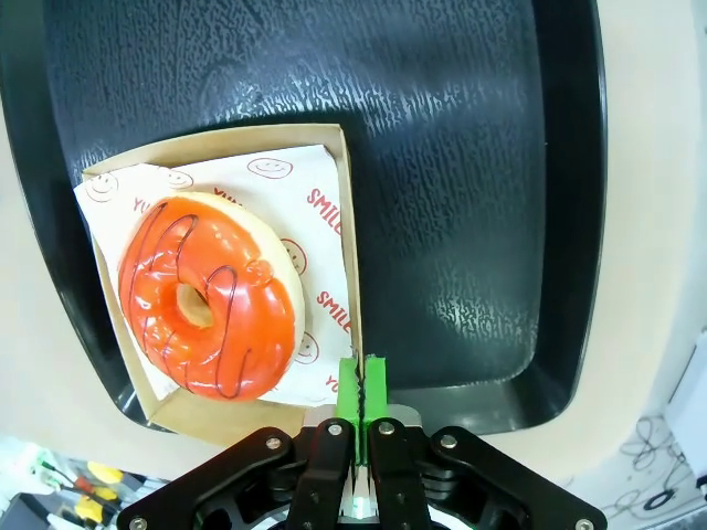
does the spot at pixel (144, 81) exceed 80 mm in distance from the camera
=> yes
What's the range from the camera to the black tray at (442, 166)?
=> ~165 mm
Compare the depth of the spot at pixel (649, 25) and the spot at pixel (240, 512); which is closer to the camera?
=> the spot at pixel (240, 512)
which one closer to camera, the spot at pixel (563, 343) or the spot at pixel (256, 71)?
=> the spot at pixel (256, 71)
